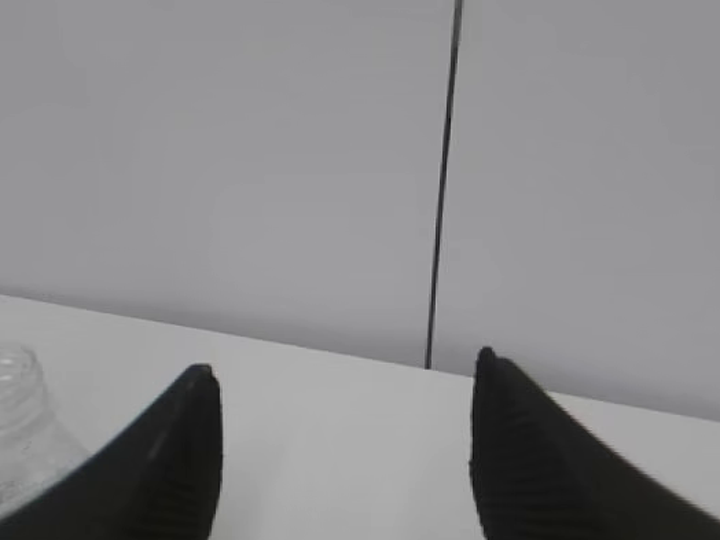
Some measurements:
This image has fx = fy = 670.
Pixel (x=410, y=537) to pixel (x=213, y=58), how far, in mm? 346 millimetres
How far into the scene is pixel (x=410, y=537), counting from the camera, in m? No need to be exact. 0.37 metres
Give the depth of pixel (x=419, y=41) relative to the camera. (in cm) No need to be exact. 45 centimetres
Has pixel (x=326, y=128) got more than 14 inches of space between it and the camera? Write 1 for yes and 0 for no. 1
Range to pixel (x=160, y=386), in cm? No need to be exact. 50 centimetres
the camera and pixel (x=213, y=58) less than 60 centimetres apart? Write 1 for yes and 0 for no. 1
